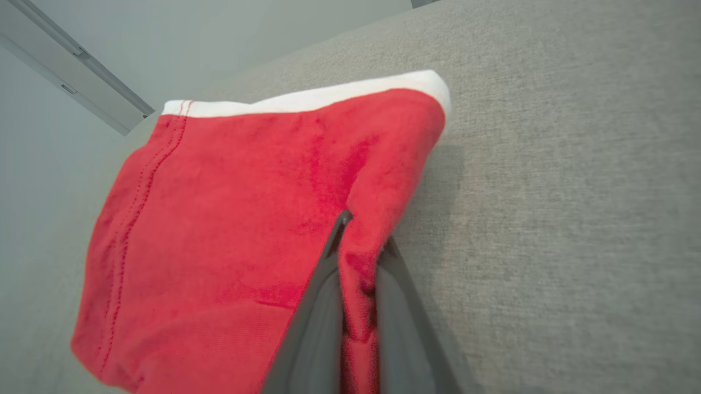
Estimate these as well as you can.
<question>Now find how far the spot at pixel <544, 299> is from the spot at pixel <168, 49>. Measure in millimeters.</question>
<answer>I'd say 922 mm.</answer>
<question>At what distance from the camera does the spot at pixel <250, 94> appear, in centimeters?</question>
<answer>It's roughly 28 cm from the lens.</answer>
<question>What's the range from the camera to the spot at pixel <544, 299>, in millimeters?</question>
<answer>It's roughly 84 mm from the lens.</answer>
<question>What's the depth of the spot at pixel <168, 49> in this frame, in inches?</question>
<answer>The camera is 28 in from the spot at pixel <168, 49>.</answer>
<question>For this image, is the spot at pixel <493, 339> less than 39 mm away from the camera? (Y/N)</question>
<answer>N</answer>
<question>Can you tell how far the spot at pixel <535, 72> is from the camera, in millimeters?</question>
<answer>The depth is 133 mm.</answer>
